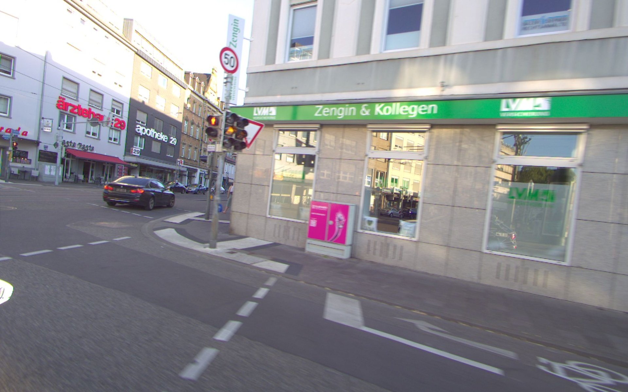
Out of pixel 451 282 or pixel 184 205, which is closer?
pixel 451 282

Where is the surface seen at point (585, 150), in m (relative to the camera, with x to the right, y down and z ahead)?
(5.04, -0.99, 6.02)

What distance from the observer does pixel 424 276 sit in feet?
23.3

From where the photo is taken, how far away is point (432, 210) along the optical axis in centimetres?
728

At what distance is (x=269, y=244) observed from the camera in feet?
29.6

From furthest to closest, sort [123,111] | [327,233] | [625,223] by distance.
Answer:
[123,111] > [327,233] > [625,223]

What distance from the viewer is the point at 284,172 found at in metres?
9.29

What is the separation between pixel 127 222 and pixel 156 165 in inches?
1459

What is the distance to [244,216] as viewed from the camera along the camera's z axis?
9762mm

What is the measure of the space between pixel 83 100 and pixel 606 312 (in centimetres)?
4067

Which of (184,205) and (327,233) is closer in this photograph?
(327,233)

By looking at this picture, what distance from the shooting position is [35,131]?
90.8ft

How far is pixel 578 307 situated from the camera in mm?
5886

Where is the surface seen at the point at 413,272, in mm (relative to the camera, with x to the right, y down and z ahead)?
(2202, 1474, 7242)

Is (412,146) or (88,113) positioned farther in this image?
(88,113)

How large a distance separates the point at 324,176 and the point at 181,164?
4767cm

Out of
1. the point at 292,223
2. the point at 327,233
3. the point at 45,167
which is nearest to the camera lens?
the point at 327,233

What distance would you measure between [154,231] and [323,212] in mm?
4985

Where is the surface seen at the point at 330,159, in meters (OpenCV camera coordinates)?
(0.39, -1.15, 8.48)

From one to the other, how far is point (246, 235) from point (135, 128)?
1515 inches

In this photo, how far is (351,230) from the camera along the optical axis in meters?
7.97

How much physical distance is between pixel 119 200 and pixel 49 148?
73.7 feet

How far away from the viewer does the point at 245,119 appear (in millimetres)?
8042
